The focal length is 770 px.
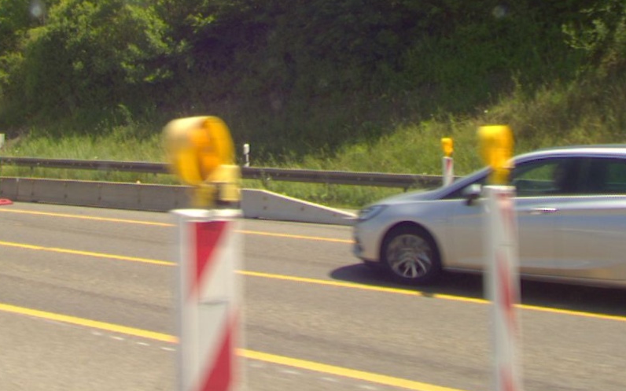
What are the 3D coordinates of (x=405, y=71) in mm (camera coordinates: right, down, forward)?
(2992, -3950, 25808)

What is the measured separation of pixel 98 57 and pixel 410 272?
2813 centimetres

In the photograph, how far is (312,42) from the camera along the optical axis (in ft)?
89.8

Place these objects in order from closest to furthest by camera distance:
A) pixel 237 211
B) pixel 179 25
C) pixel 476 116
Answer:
1. pixel 237 211
2. pixel 476 116
3. pixel 179 25

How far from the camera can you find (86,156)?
78.4ft

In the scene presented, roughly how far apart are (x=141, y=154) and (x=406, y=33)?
1002cm

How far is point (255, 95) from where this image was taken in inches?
1127

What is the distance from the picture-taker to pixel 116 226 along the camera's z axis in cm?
1315

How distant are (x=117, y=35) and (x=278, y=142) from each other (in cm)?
1172

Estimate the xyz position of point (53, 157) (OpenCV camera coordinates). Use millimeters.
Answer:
(-9497, -1299, 27346)

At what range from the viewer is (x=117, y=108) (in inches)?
1279

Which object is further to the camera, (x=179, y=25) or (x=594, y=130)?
(x=179, y=25)

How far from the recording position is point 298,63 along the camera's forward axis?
1093 inches

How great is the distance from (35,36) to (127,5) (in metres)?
7.17

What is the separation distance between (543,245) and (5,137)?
30.7 metres

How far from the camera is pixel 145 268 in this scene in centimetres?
901

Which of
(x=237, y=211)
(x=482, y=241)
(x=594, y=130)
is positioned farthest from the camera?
(x=594, y=130)

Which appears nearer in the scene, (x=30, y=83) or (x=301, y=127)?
(x=301, y=127)

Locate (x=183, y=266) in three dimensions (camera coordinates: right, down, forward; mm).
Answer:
(-1568, 821, 9258)

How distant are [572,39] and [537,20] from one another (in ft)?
5.83

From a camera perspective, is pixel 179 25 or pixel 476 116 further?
pixel 179 25

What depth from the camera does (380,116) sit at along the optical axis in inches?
959

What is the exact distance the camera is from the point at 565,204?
7.80m
